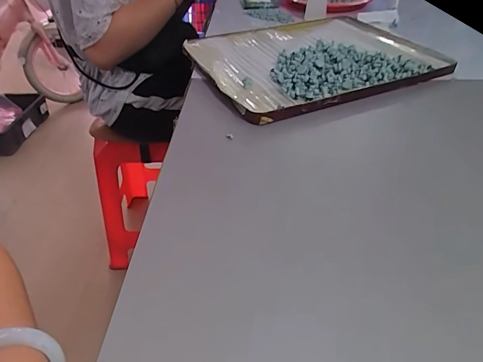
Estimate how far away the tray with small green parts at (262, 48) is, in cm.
51.2
